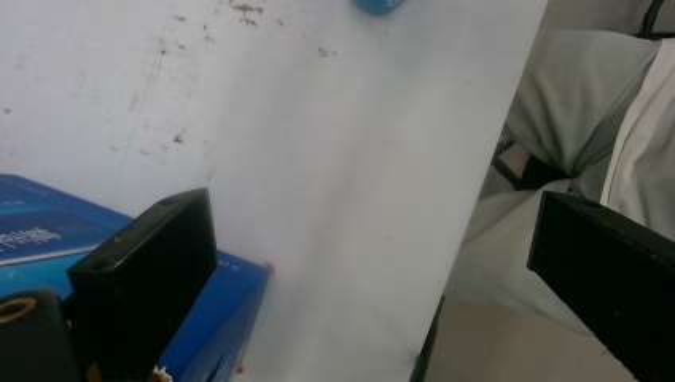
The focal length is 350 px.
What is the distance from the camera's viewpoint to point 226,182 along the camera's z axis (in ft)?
0.972

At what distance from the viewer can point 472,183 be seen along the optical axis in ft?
0.951

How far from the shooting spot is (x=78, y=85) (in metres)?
0.298

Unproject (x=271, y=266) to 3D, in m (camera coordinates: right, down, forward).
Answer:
(-0.057, 0.065, 0.298)

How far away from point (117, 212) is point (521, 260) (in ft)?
1.423

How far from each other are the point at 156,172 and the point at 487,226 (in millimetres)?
380

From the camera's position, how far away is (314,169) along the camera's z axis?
293 millimetres

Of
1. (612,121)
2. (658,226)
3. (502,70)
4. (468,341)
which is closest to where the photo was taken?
(502,70)

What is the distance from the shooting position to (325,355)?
0.299 metres

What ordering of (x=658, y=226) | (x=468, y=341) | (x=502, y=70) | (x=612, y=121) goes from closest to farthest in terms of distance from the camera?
(x=502, y=70), (x=658, y=226), (x=612, y=121), (x=468, y=341)

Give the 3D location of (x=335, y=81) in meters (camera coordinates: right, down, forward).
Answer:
(-0.002, -0.092, 0.290)

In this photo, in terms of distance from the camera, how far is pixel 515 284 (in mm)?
418

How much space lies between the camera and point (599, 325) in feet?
0.236

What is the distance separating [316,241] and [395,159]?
96 mm

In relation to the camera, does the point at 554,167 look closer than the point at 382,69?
No

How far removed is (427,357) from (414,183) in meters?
0.151

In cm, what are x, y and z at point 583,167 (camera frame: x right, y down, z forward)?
(32.8, -3.1, 45.8)

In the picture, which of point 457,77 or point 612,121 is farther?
point 612,121

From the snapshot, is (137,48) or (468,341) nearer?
(137,48)

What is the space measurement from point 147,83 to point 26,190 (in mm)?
127

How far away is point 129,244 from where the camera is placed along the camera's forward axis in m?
0.068

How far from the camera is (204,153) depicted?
296 millimetres

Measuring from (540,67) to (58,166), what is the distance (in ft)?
1.704
